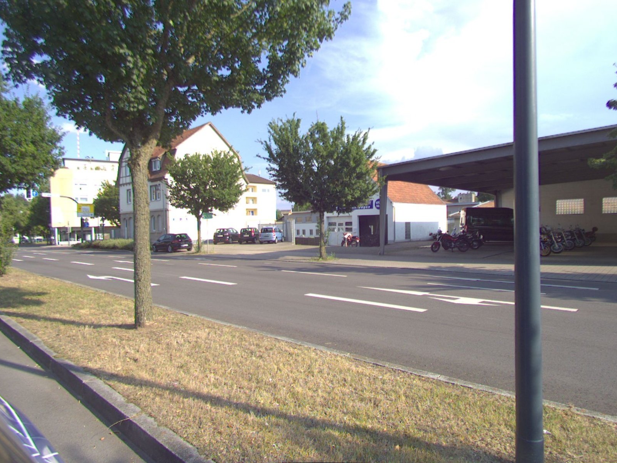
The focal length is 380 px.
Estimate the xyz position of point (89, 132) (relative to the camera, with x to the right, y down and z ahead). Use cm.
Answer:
(-305, -135, 549)

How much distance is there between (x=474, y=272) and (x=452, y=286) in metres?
3.73

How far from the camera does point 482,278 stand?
38.5ft

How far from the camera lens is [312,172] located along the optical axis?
19.9m

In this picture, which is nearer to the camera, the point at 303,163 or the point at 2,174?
the point at 2,174

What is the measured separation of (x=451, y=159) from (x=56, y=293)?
54.3 feet

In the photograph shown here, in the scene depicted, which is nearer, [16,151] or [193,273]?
[16,151]

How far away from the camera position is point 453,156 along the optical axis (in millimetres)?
18319

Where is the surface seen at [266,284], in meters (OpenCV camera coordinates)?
(-1.21, 1.50, 11.32)

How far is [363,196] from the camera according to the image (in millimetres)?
19021

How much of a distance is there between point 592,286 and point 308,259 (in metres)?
13.6

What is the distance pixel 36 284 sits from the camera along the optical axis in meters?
11.1

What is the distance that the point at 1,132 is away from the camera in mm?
11470

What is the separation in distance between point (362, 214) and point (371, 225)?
32.8ft

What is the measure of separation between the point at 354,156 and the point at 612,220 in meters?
24.8

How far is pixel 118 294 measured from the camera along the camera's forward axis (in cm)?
865

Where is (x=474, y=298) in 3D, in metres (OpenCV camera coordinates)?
(3.61, 1.40, 8.19)

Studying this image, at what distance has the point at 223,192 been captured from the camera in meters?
26.0

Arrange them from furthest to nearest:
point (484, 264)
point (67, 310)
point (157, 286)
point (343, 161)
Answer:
point (343, 161) → point (484, 264) → point (157, 286) → point (67, 310)

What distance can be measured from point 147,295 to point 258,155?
481 inches

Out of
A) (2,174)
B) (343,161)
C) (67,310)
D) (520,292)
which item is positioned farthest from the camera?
(343,161)

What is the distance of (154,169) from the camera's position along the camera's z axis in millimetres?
39755

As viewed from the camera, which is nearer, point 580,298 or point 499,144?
point 580,298
